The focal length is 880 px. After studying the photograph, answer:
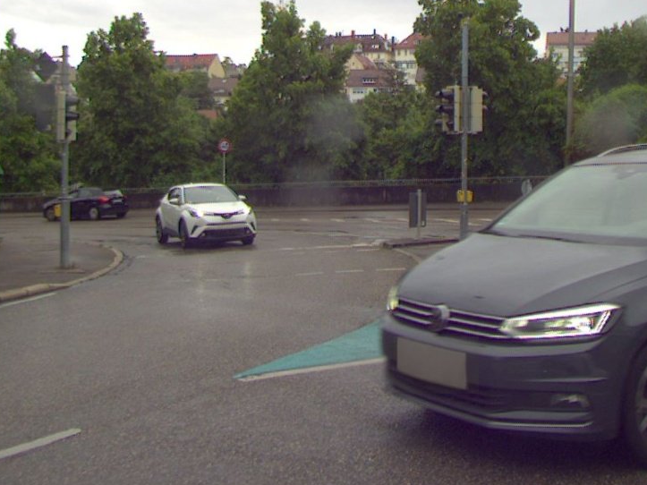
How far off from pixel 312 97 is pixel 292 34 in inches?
117

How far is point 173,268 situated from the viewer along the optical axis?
15.5m

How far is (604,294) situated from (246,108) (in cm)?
3638

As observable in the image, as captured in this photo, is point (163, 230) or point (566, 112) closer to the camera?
point (163, 230)

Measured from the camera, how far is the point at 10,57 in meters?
49.8

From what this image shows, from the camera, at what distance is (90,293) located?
469 inches

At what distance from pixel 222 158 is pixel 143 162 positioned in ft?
15.4

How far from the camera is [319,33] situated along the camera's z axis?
41582mm

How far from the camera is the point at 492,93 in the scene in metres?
34.2

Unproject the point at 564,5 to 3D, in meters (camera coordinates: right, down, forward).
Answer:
(9.21, -8.68, 32.81)

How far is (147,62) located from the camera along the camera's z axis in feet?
148

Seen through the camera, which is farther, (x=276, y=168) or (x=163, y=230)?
(x=276, y=168)

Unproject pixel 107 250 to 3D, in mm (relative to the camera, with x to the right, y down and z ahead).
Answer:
(-4510, 136, 18676)

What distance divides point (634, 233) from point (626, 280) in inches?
25.7

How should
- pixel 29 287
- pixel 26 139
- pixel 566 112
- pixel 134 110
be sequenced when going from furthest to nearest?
pixel 26 139, pixel 134 110, pixel 566 112, pixel 29 287

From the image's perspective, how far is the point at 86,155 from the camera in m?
46.2

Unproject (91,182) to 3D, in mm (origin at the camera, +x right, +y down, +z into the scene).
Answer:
(-12336, -3142, 47072)

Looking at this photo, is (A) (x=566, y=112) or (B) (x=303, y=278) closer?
(B) (x=303, y=278)

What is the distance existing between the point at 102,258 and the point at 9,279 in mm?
4563

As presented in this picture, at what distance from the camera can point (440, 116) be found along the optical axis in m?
17.0

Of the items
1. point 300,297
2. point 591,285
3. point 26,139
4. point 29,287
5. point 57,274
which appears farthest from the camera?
point 26,139

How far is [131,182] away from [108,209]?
775cm

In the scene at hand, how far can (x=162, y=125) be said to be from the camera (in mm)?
44718
